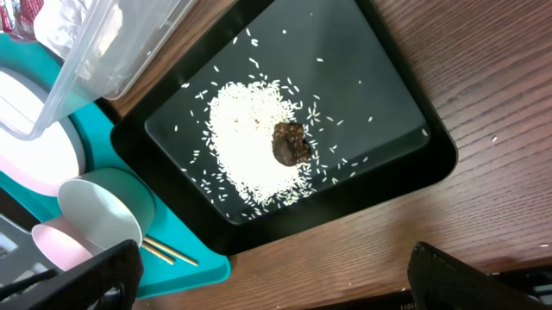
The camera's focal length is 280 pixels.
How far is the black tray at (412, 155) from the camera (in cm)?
24.8
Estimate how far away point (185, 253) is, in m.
0.42
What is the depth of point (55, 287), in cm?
6.3
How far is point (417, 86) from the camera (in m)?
0.21
